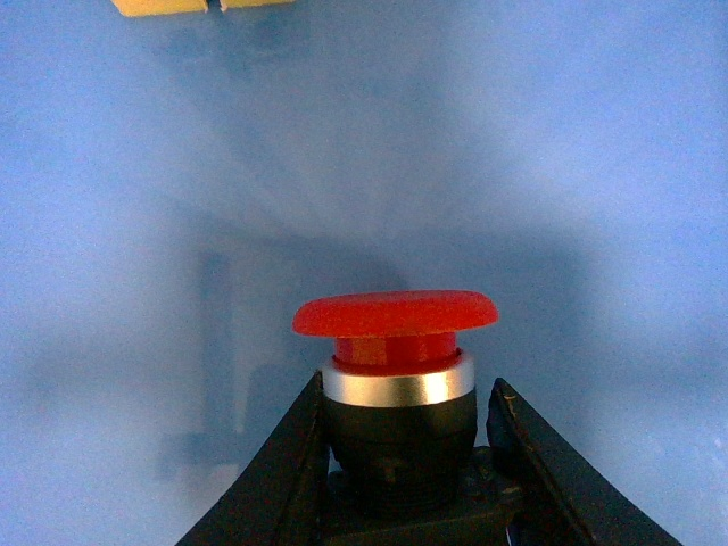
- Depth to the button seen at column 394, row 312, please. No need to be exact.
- 8 centimeters.
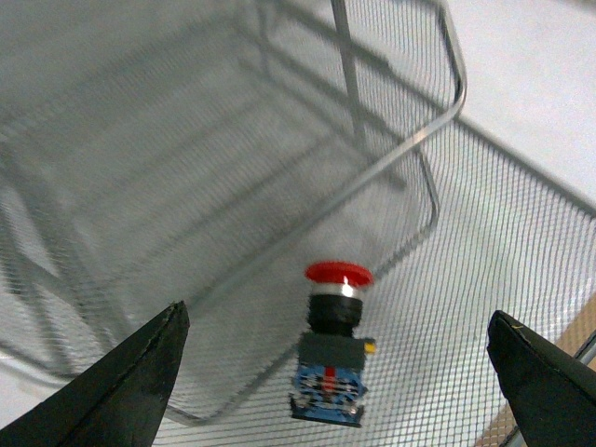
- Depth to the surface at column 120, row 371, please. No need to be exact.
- 7 centimeters.
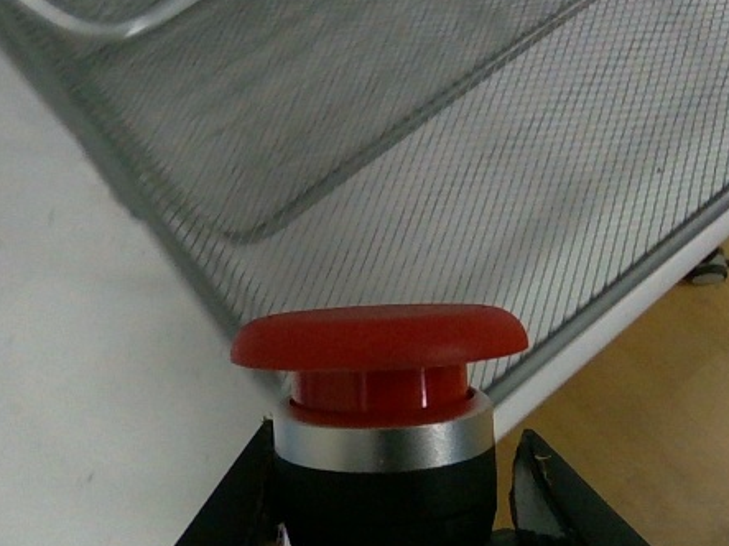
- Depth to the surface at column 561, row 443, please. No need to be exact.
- 98 centimeters.
